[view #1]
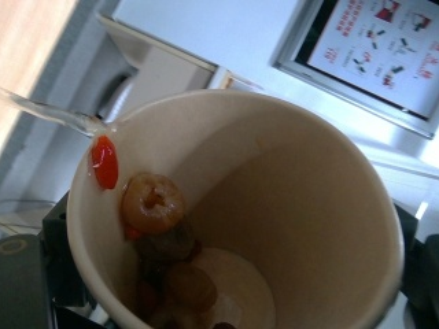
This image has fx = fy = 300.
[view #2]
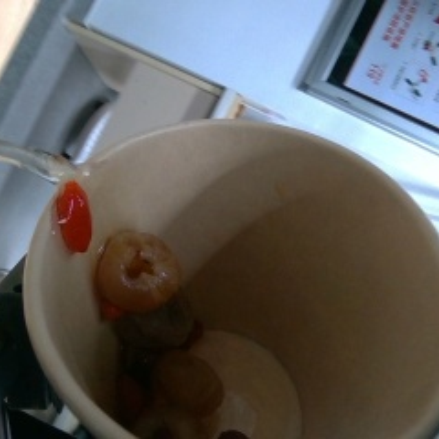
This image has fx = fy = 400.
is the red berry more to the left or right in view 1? Left.
